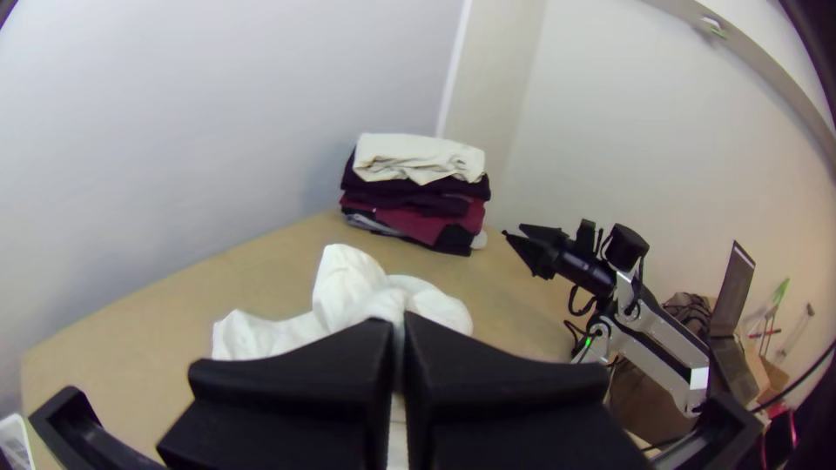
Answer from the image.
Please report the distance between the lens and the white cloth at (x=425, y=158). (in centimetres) 61.2 cm, roughly.
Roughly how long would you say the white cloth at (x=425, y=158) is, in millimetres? close to 292 mm
